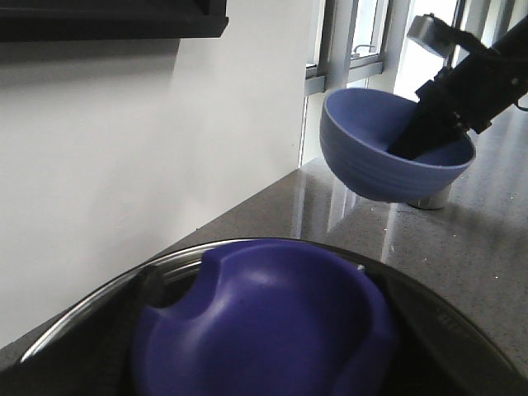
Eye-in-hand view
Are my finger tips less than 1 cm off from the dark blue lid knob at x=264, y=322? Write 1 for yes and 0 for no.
0
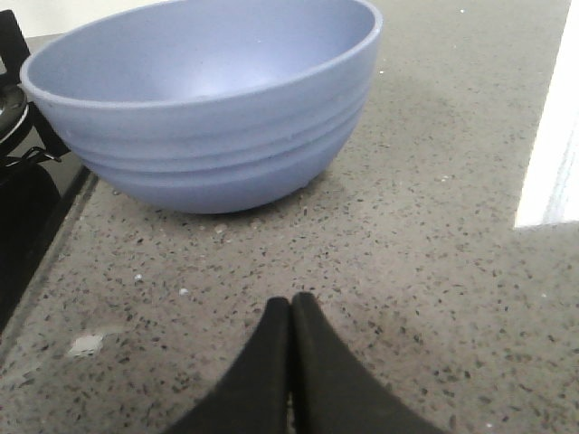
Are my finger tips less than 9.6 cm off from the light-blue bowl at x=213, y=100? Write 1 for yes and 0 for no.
1
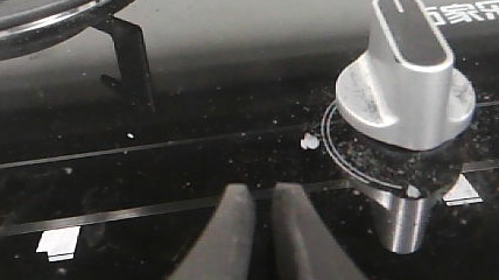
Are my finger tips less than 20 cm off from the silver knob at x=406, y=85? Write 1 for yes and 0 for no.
1
